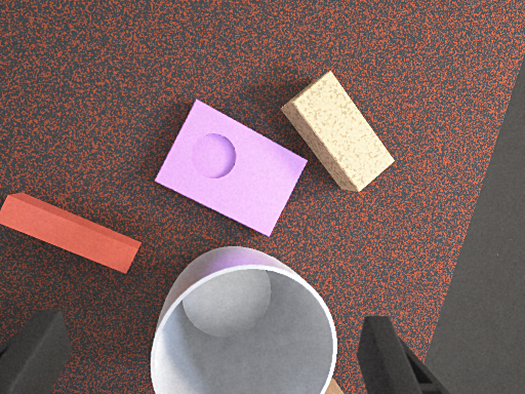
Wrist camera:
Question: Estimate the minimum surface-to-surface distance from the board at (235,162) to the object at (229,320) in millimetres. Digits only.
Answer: 13

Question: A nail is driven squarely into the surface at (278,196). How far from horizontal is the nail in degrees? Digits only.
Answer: 90

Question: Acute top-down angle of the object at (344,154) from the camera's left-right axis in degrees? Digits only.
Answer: 51

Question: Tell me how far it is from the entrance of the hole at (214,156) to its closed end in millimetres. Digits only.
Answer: 4

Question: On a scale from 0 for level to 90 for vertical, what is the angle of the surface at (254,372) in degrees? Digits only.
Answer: 82

